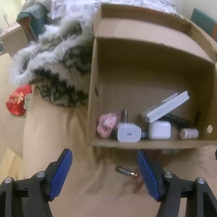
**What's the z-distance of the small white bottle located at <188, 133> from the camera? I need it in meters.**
0.237 meters

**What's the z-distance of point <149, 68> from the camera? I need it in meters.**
0.284 meters

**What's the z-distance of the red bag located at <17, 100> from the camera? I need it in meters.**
0.753 meters

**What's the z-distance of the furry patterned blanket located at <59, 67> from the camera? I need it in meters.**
0.248 meters

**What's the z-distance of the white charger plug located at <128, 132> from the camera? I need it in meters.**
0.208 meters

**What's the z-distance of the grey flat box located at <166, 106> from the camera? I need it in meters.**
0.229 meters

